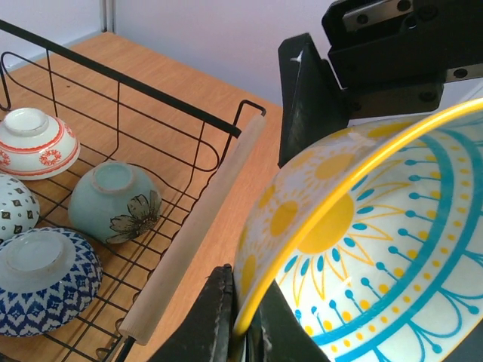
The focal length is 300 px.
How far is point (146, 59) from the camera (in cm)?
74.0
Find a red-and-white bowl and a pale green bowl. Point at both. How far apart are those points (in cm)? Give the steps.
Red-and-white bowl: at (34, 143), depth ≈ 39.0 cm
Pale green bowl: at (114, 200), depth ≈ 35.6 cm
Gap across the image ≈ 14.2 cm
Depth gap = 39.0 − 35.6 = 3.4 cm
Total distance = √(gap across the image² + depth gap²) = √(14.2² + 3.4²) = 14.6 cm
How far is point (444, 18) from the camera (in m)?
0.134
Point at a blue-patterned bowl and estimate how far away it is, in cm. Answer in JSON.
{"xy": [45, 278], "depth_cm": 27.8}
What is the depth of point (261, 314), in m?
0.062
